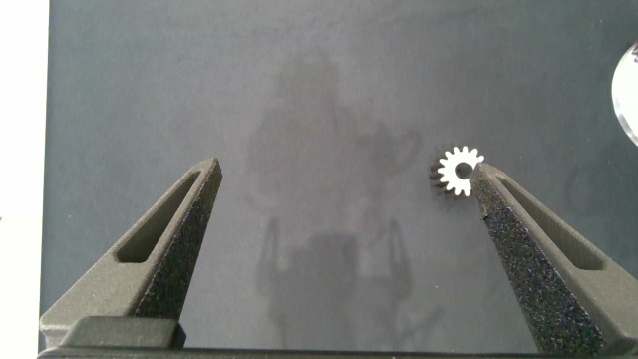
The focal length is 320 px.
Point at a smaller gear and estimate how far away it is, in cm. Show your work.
Position in the image: (453, 168)
Edge pixels: (445, 192), (464, 145)
Size in pixels = √((464 - 445)² + (192 - 145)²) = 51 px
Real size ≈ 4.3 cm
Distance = focal length × real size / size in pixels = 320 × 4.3 / 51 = 27.0 cm
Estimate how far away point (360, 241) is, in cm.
28.9
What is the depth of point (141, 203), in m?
0.298
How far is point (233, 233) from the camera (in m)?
0.294
